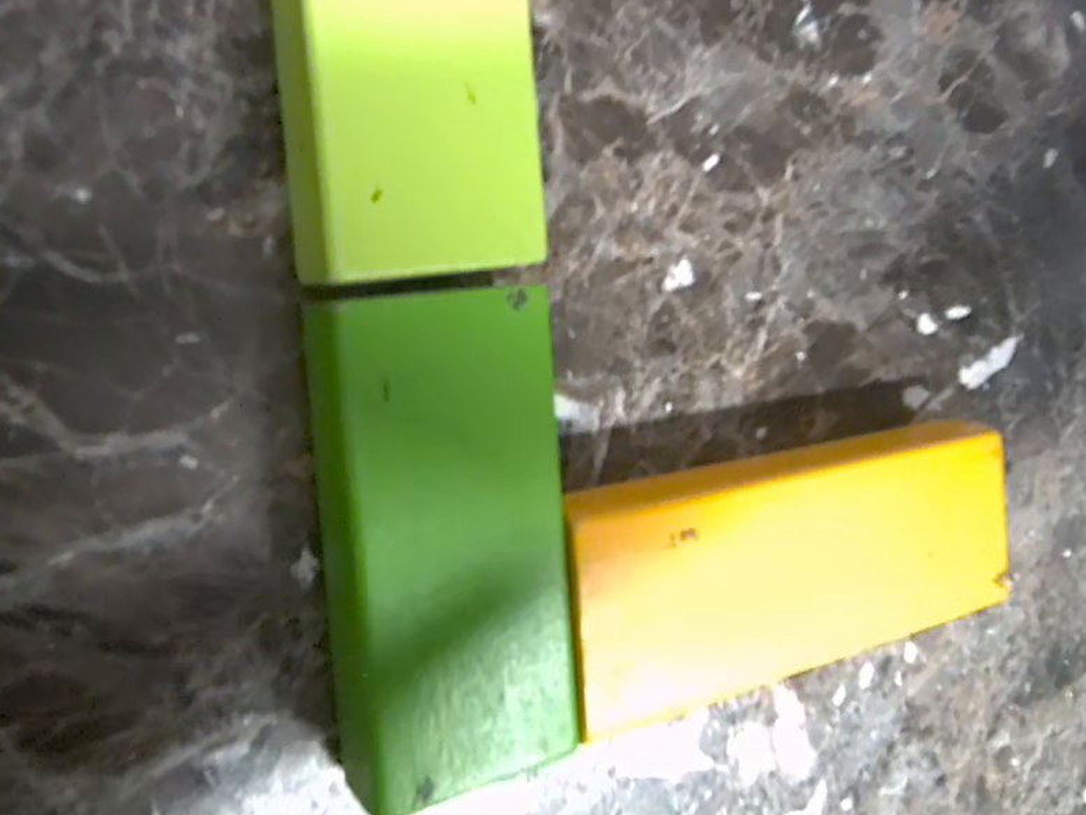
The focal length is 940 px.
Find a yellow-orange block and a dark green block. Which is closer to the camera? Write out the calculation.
Yellow-orange block: at (766, 565), depth: about 14.3 cm
Dark green block: at (431, 379), depth: about 11.7 cm
Depths: 11.7 < 14.3
Answer: dark green block
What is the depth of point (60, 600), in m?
0.11
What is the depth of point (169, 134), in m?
0.12
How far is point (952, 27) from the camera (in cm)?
18.2
